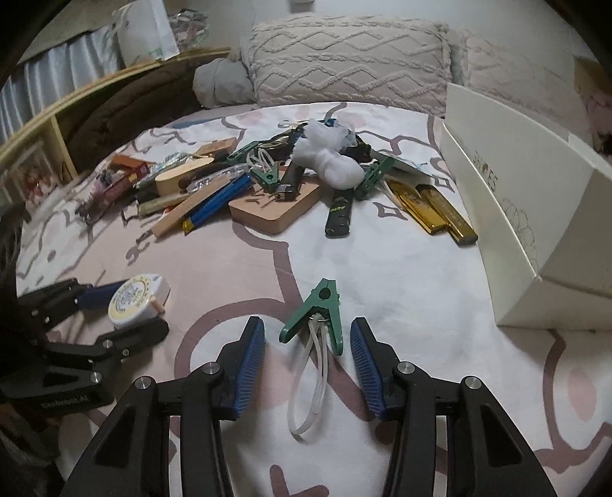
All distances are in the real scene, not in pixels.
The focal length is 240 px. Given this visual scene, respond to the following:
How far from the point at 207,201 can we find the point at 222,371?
7.29 inches

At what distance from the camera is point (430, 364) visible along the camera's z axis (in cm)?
10.2

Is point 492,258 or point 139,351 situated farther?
point 492,258

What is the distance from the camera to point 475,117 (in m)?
0.153

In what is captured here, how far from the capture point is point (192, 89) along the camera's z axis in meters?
0.674

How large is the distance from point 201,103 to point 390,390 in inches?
42.26

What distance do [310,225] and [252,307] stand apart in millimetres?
84

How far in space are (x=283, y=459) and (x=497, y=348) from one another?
0.132 metres

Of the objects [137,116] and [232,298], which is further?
[137,116]

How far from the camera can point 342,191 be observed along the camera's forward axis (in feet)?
0.664

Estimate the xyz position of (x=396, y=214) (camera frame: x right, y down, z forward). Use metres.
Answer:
(0.074, -0.041, 0.187)

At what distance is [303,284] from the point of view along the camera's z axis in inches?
5.79

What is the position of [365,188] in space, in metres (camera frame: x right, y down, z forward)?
(0.052, -0.068, 0.205)

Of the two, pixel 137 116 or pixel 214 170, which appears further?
pixel 137 116

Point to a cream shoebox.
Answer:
(535, 198)

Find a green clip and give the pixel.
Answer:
(321, 306)

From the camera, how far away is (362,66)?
0.501 meters

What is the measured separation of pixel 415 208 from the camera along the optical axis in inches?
7.18

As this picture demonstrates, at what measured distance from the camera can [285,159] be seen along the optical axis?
0.925ft
